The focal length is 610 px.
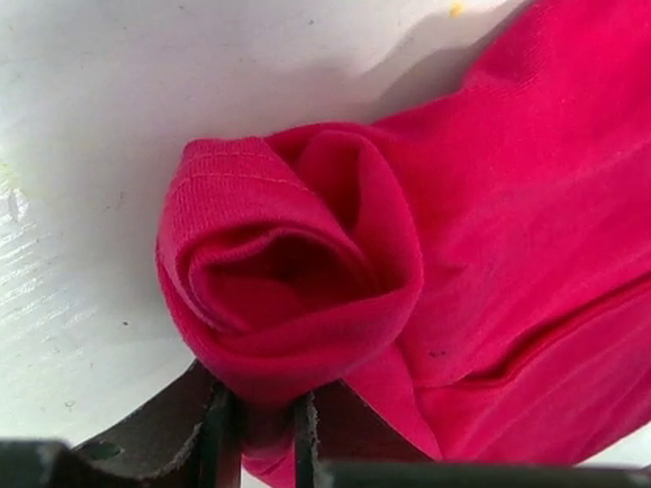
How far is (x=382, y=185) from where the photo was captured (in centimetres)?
12.2

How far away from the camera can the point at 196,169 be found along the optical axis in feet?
0.37

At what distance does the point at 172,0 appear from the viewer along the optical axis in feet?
0.33

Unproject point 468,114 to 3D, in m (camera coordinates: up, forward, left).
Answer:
(0.026, 0.126, -0.029)

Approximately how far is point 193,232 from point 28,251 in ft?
0.12

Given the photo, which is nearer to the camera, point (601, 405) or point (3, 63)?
point (3, 63)

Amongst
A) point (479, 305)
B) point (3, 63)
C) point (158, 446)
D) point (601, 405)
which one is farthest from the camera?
point (601, 405)

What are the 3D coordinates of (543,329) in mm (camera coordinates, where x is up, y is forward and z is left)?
(-26, 190, -67)

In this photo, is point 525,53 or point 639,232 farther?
point 639,232

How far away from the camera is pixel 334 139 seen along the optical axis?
119 millimetres

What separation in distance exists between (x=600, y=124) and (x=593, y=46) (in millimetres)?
19

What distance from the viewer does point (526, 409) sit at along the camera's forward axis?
0.22 meters

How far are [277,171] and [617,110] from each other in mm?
80

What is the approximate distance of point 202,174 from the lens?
4.38 inches

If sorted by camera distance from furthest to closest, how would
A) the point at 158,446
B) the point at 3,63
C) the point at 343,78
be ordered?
the point at 343,78 → the point at 3,63 → the point at 158,446

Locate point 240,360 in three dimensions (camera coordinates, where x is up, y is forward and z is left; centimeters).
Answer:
(-2.1, 10.7, 1.5)

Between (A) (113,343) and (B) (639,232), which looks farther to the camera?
(B) (639,232)

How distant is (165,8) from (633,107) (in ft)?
0.34

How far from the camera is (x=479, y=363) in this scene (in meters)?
0.19

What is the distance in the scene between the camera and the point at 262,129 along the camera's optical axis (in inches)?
4.74

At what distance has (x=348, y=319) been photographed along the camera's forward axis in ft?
0.39

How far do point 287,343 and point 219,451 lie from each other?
39 millimetres
